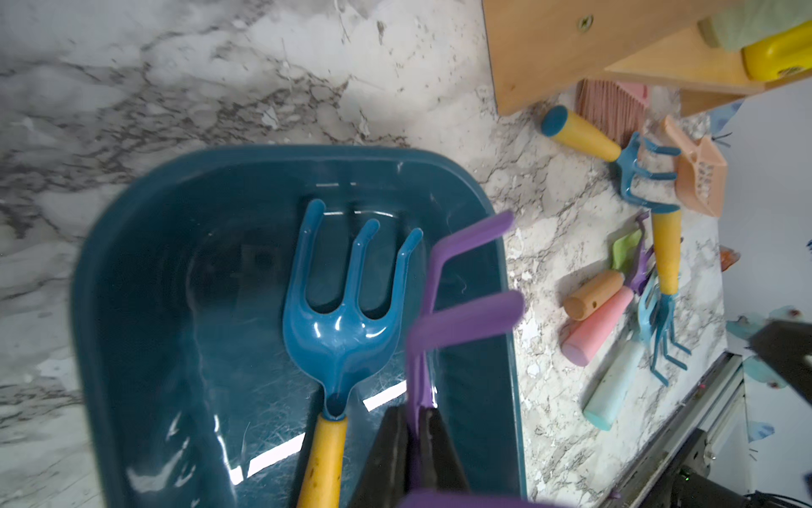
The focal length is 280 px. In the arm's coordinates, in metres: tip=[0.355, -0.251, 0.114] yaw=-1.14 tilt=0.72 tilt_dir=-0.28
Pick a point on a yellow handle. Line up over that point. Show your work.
Yellow handle: pixel (322, 466)
Where the gripper would land: (339, 357)
Error right in the picture ≈ -0.011 m
Error up in the picture ≈ -0.052 m
Picture right, in the arm's axes = (cos(yaw), sin(yaw)) = (cos(-1.14), sin(-1.14)) = (0.418, -0.909)
Picture up, in the arm's axes = (-sin(yaw), cos(yaw)) = (0.909, 0.418)
Move = error right * picture right + error up * picture up = -0.011 * (0.418, -0.909) + (-0.052) * (0.909, 0.418) = (-0.052, -0.012) m
New position = tip + move = (0.355, -0.251) + (-0.052, -0.012) = (0.303, -0.263) m
Length of the move = sqrt((-0.052)^2 + (-0.012)^2) = 0.053 m
Lined up already (within 0.02 m)? 0.053 >= 0.02, so no
